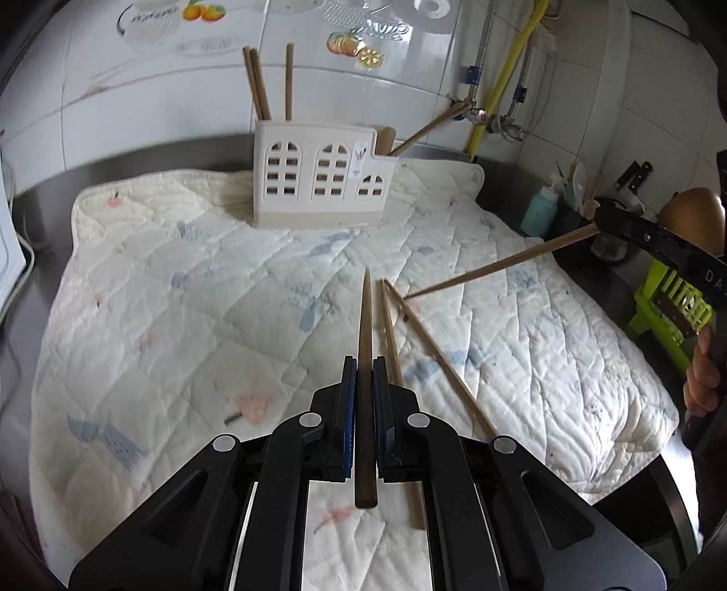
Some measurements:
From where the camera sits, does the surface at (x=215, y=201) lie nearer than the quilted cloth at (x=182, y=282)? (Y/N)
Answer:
N.
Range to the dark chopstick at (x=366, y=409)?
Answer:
Somewhere near 0.102 metres.
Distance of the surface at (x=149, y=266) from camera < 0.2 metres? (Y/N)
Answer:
N.
